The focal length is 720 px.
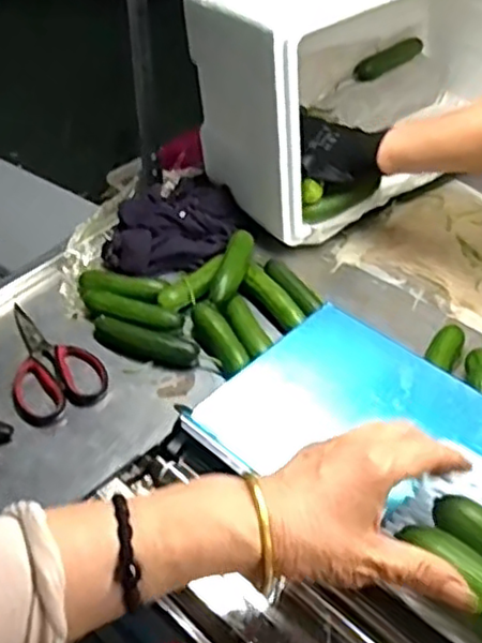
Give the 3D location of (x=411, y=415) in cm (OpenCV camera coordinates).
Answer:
(12.8, 6.9, 54.6)

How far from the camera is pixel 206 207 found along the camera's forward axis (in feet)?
3.161

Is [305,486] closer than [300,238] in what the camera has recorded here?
Yes

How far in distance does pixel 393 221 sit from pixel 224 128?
0.874 feet

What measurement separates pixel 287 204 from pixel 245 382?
1.208ft

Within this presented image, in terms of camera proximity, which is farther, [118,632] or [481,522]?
[118,632]

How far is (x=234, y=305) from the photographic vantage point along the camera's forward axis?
83.3cm

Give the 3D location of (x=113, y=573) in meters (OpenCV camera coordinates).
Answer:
(-0.060, 0.117, 0.345)

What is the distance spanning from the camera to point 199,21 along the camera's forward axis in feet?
2.749

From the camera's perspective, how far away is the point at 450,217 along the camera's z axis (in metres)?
0.985

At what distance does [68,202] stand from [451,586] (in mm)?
1720

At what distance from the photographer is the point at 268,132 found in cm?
82.5

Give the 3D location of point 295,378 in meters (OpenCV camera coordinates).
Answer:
(0.042, 0.044, 0.565)

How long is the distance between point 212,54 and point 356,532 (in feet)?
2.121

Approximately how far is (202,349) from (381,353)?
0.278 m

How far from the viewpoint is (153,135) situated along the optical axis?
1.010 metres

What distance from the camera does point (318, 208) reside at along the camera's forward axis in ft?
2.984

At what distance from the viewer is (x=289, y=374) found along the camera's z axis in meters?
0.566

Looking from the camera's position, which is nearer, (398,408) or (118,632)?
(118,632)

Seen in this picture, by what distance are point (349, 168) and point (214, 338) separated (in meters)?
0.282

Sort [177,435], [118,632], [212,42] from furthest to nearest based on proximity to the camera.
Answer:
[212,42] > [177,435] > [118,632]

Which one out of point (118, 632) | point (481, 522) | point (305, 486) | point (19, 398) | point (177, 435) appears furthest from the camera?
point (19, 398)

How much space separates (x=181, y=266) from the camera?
0.914m
